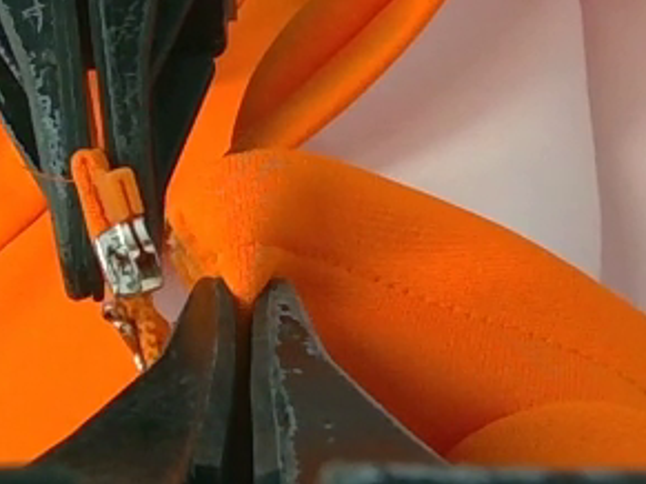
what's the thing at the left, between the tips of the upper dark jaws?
Small shiny metal piece with an orange tab, looks like a zipper slider
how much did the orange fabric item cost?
Can't tell its price from the photo.
depth of point column 103, row 138
0.18 metres
i need the depth for point column 194, row 325
0.12 metres
depth from camera for point column 12, row 300
0.37 metres
When you look at this picture and think about how far things are from the camera, which would you say is nearer, the metal zipper slider at column 129, row 254 or point column 604, row 243?
the metal zipper slider at column 129, row 254
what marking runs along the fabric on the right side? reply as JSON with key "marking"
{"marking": "line of stitching"}
